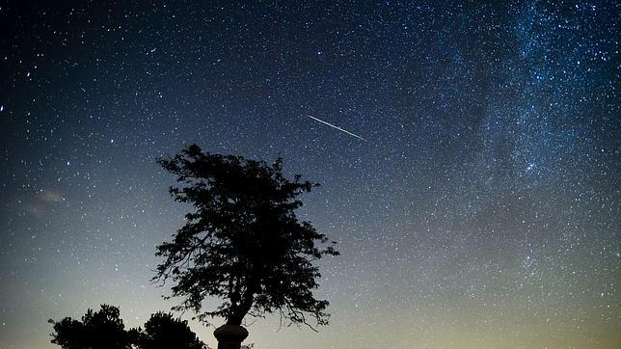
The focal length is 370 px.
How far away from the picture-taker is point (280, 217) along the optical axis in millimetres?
15602

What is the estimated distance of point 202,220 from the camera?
49.2 feet

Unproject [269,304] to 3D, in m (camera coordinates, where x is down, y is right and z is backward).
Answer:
(5.27, -1.67, -15.09)

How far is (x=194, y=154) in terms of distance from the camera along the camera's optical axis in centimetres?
1576

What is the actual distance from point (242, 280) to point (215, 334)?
531 centimetres

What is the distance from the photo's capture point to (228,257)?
14.6 m

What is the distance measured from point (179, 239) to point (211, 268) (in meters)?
1.76

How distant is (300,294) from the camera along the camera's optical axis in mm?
15102

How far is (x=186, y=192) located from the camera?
15.3 metres

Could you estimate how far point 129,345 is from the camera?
16.9 m

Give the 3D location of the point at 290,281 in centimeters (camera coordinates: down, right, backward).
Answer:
(430, -80, -1499)

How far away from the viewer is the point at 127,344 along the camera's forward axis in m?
16.8

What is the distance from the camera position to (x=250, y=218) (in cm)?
1540

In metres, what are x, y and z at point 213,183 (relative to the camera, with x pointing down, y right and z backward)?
(0.38, -4.03, -15.45)
